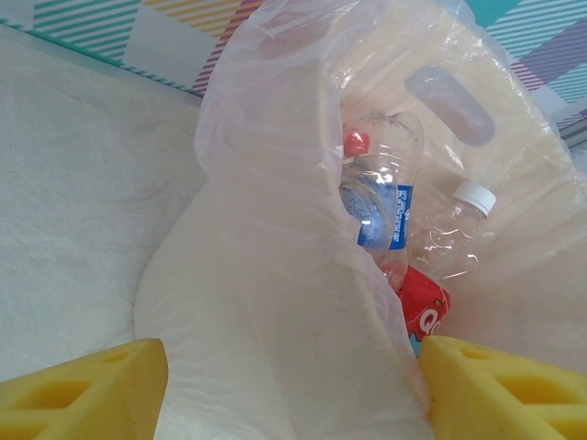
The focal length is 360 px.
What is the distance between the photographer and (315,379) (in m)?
0.102

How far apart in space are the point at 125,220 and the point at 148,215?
0.023 m

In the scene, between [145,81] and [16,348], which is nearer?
[16,348]

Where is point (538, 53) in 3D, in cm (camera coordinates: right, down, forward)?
(32.8, -21.9, 46.6)

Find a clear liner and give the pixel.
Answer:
(275, 183)

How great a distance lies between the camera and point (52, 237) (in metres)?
0.314

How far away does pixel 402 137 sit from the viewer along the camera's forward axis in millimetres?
281

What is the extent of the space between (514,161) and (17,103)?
1.427 ft

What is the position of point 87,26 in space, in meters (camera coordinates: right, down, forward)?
(-0.214, -0.208, 0.379)

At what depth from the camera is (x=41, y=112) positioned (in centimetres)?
34.5

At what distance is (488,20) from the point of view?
16.30 inches

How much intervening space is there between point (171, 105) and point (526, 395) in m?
0.446

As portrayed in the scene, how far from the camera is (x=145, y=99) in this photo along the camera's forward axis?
16.42 inches

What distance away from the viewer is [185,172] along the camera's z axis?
414 millimetres

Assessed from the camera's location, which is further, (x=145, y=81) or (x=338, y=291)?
(x=145, y=81)

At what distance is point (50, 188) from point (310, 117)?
31.9 centimetres

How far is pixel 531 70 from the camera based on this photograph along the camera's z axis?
49.4cm
